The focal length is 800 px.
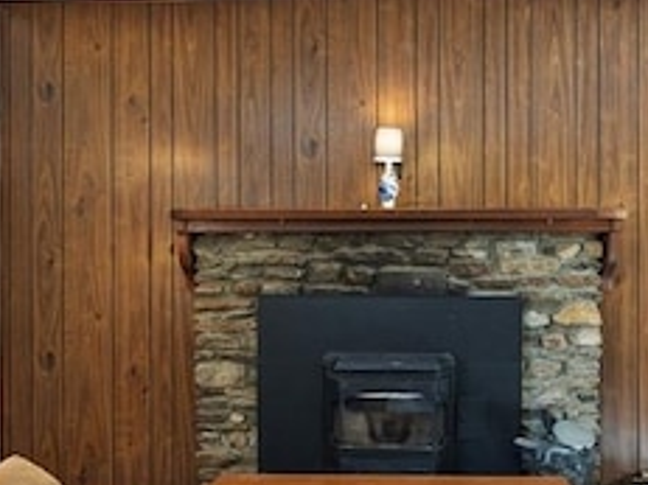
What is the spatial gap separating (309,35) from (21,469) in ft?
8.04

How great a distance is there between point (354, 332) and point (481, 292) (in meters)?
0.57

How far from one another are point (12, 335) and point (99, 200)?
75 cm

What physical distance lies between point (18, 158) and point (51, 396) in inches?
43.8

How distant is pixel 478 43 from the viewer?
3637 millimetres

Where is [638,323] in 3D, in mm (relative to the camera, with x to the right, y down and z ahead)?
(1436, 373, 3541)

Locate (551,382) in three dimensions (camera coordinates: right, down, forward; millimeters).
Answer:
(992, 611, 3388)

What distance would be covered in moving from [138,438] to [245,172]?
133 cm

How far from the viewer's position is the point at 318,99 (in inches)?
146

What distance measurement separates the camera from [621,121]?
11.7 feet

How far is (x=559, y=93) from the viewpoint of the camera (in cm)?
360

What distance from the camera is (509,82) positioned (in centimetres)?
363

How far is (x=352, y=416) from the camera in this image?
3.37 metres

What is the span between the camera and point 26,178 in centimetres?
383

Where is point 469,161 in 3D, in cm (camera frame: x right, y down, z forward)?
(68, -36, 364)

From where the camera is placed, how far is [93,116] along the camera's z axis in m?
3.81

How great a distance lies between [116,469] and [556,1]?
294cm

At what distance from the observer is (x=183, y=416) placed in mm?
3726
